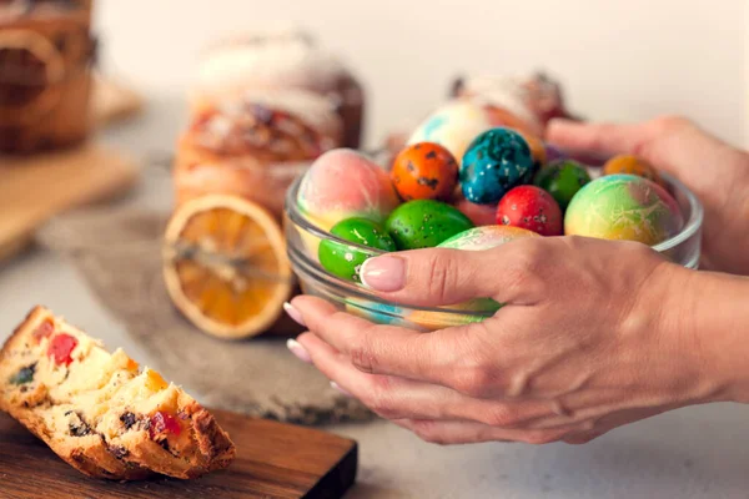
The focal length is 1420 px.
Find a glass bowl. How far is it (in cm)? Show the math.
Location: (452, 313)
Opposite edges: (302, 280), (699, 242)
Size in the image = √((699 − 302)² + (280 − 242)²) = 399 px
True size ≈ 17.1 cm
Distance from the camera = focal length × true size / size in the image = 1420 × 17.1 / 399 = 60.9 cm
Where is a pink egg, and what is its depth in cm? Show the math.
Location: (346, 190)
Opposite edges: (298, 191), (395, 190)
Size in the image = √((395 − 298)² + (191 − 190)²) = 97 px
True size ≈ 4.3 cm
Distance from the camera = focal length × true size / size in the image = 1420 × 4.3 / 97 = 62.9 cm
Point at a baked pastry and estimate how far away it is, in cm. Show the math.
Location: (280, 74)
Opposite edges: (202, 56), (362, 91)
Size in the image = √((362 − 202)² + (91 − 56)²) = 164 px
True size ≈ 10.7 cm
Distance from the camera = focal length × true size / size in the image = 1420 × 10.7 / 164 = 92.6 cm
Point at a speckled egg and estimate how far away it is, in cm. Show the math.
Location: (462, 125)
Opposite edges: (408, 139), (513, 115)
Size in the image = √((513 − 408)² + (139 − 115)²) = 108 px
True size ≈ 5.2 cm
Distance from the camera = focal length × true size / size in the image = 1420 × 5.2 / 108 = 68.4 cm
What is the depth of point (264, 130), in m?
0.79
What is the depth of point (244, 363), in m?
0.76
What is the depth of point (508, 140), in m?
0.64
